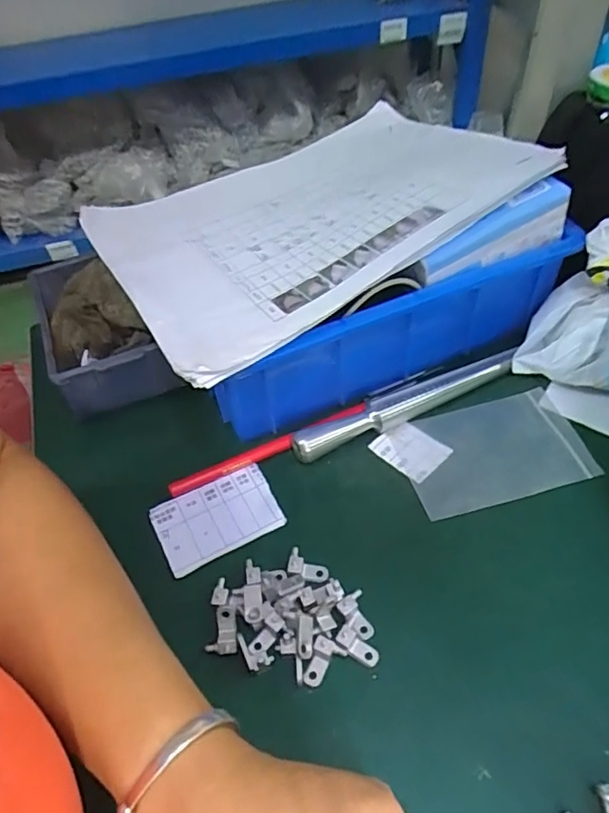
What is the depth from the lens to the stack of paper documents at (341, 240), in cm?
41.4
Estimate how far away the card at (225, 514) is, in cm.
36.4
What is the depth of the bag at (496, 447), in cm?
38.5
